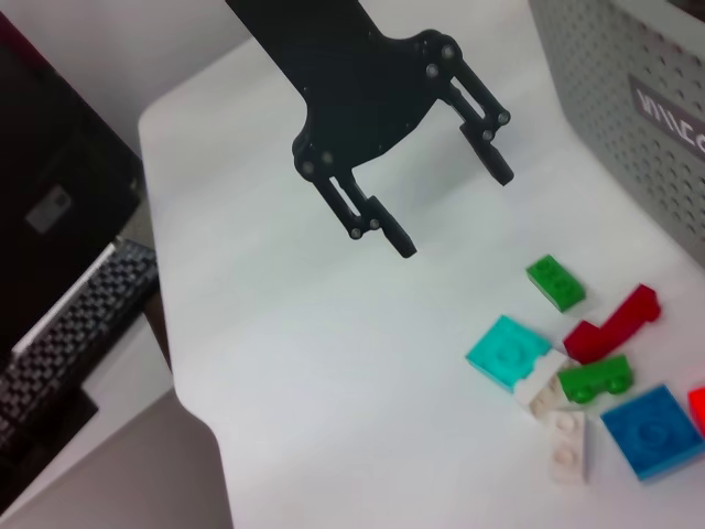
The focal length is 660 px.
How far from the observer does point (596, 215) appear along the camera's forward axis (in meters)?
0.384

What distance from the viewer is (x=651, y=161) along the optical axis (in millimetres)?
314

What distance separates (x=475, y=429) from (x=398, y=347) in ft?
0.235

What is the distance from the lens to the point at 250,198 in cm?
54.3

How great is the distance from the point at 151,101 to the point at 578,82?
0.576m

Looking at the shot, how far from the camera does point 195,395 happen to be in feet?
1.456

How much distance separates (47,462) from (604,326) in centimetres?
68.3

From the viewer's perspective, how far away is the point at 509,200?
0.420 m

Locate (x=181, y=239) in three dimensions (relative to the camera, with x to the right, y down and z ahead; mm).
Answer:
(-147, -24, 554)

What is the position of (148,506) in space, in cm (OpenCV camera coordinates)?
(-26.1, 29.4, 83.3)

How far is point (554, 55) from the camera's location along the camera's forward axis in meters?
0.368

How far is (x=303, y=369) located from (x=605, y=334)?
180 millimetres

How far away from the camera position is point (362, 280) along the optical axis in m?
0.436

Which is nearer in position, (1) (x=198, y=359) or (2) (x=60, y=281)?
(1) (x=198, y=359)

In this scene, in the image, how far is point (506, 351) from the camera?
0.346 metres

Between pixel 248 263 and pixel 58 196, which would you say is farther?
pixel 58 196
